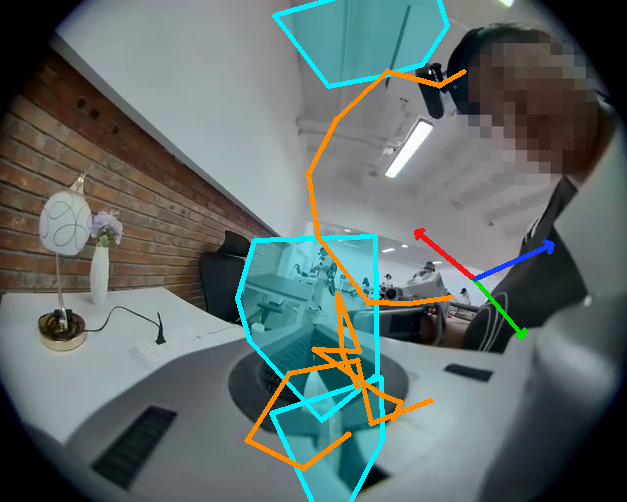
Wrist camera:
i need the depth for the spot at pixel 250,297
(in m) 2.04 m
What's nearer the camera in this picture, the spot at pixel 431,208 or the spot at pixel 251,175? the spot at pixel 251,175
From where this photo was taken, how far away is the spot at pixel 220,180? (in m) 0.76 m
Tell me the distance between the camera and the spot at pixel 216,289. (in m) 0.91 m
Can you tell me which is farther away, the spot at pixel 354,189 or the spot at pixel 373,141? the spot at pixel 354,189
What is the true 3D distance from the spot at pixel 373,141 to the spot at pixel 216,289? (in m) 2.34 m
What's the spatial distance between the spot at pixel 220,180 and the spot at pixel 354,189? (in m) 3.02 m
